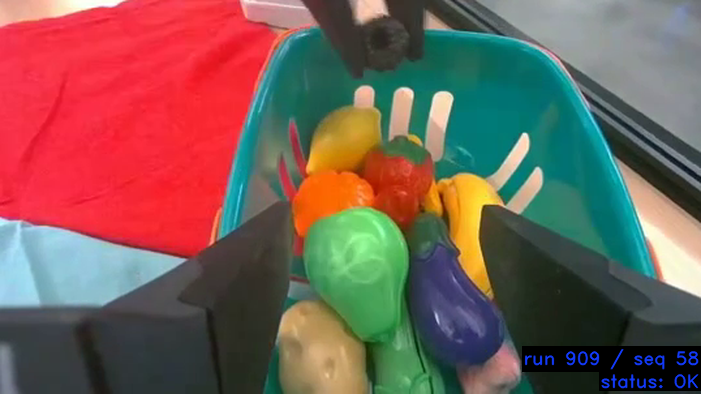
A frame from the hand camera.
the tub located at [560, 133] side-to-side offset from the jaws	right: 3.8 in
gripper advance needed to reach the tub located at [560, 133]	4.3 in
